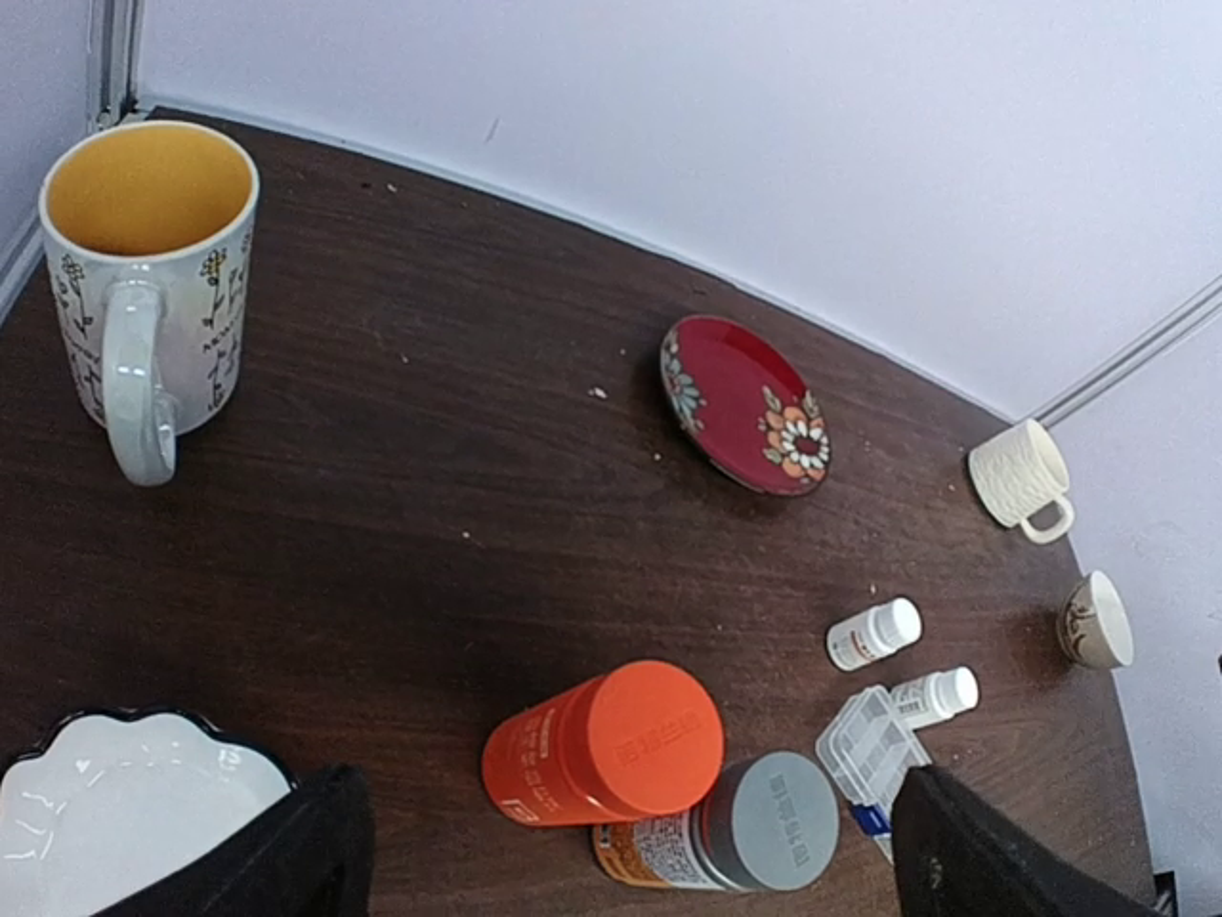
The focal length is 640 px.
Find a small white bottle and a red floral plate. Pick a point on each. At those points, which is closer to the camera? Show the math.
Small white bottle: at (884, 629), depth ≈ 36.8 cm
Red floral plate: at (736, 392), depth ≈ 47.4 cm
Compare the depths: 36.8 < 47.4
Answer: small white bottle
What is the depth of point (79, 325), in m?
0.176
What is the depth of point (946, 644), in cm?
47.9
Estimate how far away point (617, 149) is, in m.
0.473
